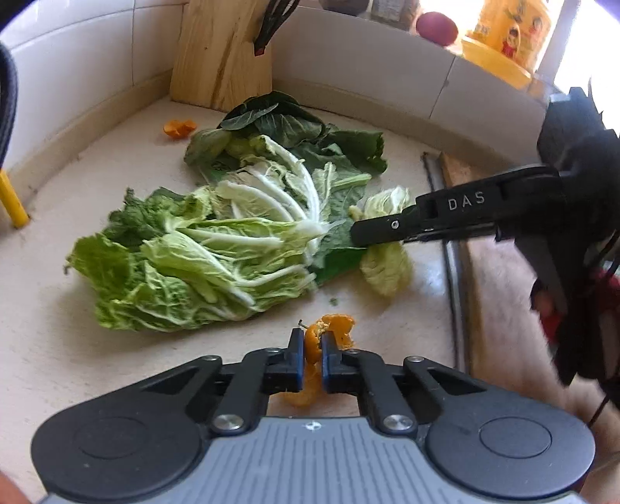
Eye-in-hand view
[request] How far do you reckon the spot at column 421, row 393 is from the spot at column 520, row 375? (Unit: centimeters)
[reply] 15.7 centimeters.
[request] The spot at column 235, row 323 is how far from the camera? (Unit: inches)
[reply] 6.8 inches.
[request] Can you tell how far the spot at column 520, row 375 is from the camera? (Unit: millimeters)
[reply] 161 millimeters.
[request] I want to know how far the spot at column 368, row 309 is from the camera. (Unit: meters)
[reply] 0.200 meters.
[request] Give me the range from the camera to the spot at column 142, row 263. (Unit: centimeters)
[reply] 13.7 centimeters.
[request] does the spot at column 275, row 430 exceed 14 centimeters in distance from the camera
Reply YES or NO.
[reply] NO.
